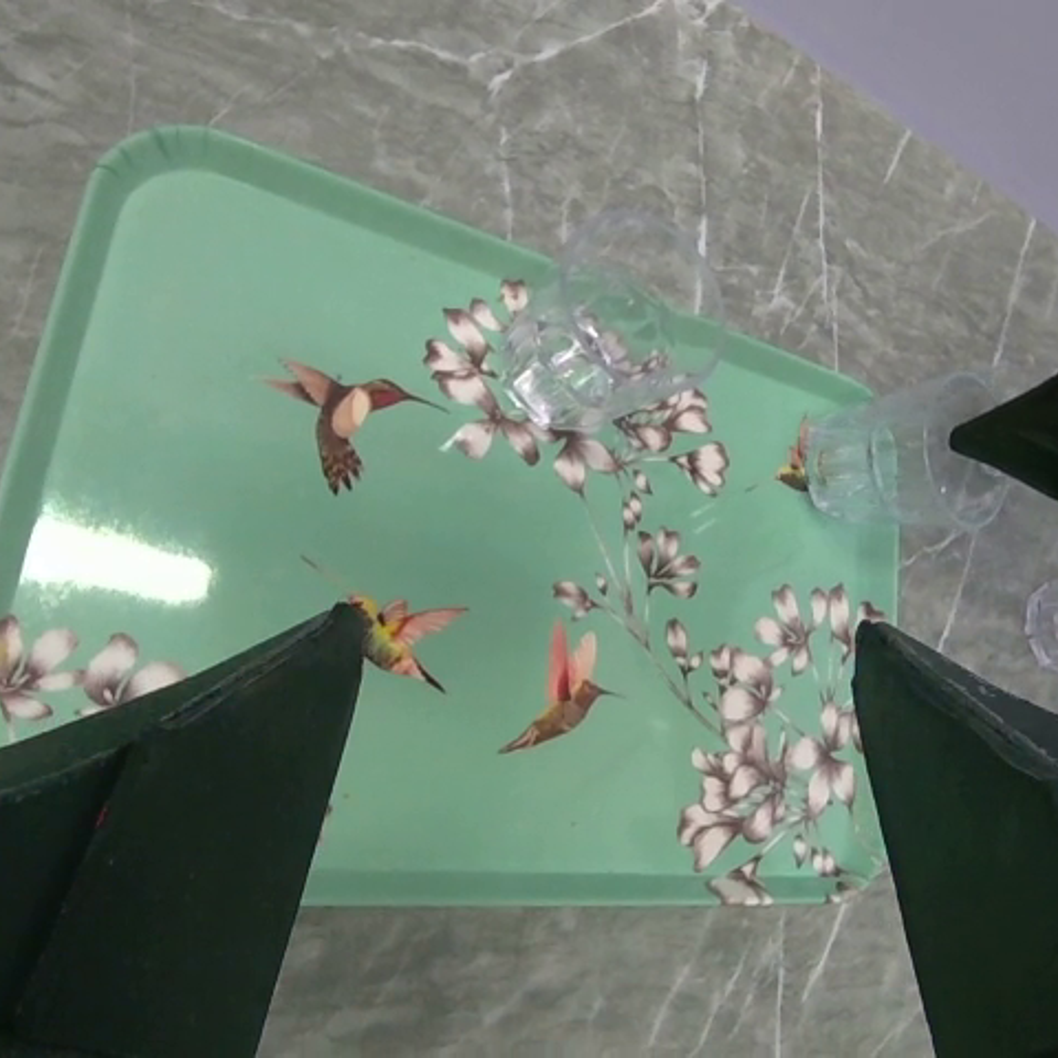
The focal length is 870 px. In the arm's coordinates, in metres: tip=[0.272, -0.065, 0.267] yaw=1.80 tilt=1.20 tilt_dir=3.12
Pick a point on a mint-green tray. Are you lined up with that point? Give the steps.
Mint-green tray: at (164, 505)
Going straight down, the gripper lands at: (300, 698)
Gap right in the image ≈ -0.060 m
Gap up in the image ≈ 0.073 m
Image right, in the arm's axes = (cos(yaw), sin(yaw)) = (cos(1.80), sin(1.80)) = (-0.227, 0.974)
Image up, in the arm's axes = (-sin(yaw), cos(yaw)) = (-0.974, -0.227)
Move = gap right × image right + gap up × image up = -0.060 × (-0.227, 0.974) + 0.073 × (-0.974, -0.227) = (-0.057, -0.075) m
New position = tip + move = (0.272, -0.065) + (-0.057, -0.075) = (0.215, -0.140) m
Distance to move = √((-0.057)² + (-0.075)²) = 0.094 m
Lined up (within 0.02 m)? 0.094 ≥ 0.02, so no
